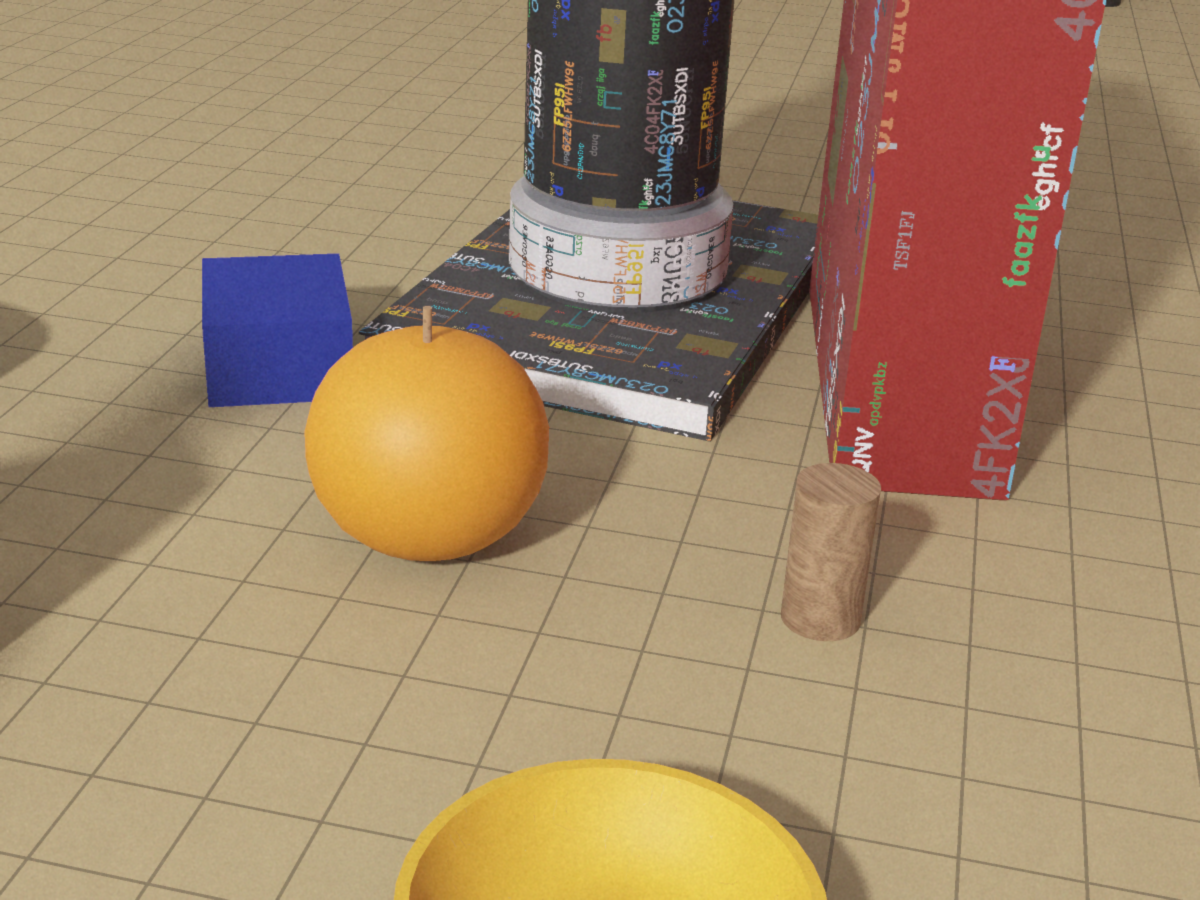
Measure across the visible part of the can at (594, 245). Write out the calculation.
Real size ~ 8.2 cm
Edge pixels: (509, 242), (728, 250)
Size in the image = sqrt((728 - 509)**2 + (250 - 242)**2) = 219 px
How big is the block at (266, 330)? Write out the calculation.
Real size ~ 4.8 cm
Edge pixels: (203, 333), (351, 326)
Size in the image = sqrt((351 - 203)**2 + (333 - 326)**2) = 148 px
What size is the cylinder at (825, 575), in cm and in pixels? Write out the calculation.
Real size ~ 4.9 cm
Edge pixels: (816, 639), (841, 464)
Size in the image = sqrt((841 - 816)**2 + (639 - 464)**2) = 177 px
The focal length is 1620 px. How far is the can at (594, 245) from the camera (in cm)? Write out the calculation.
Depth = focal length * real size / size in the image = 1620 * 8.2 / 219 = 60.7 cm
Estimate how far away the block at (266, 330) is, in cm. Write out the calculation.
Depth = focal length * real size / size in the image = 1620 * 4.8 / 148 = 52.5 cm
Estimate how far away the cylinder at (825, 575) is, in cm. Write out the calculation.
Depth = focal length * real size / size in the image = 1620 * 4.9 / 177 = 44.8 cm
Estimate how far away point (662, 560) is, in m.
0.479
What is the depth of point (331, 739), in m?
0.401
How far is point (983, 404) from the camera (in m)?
0.503
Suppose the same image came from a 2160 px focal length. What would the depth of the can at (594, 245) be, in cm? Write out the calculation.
Depth = focal length * real size / size in the image = 2160 * 8.2 / 219 = 80.9 cm
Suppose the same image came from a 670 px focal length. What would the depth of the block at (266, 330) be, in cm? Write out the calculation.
Depth = focal length * real size / size in the image = 670 * 4.8 / 148 = 21.7 cm
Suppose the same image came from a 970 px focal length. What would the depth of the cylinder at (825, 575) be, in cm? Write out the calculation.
Depth = focal length * real size / size in the image = 970 * 4.9 / 177 = 26.9 cm
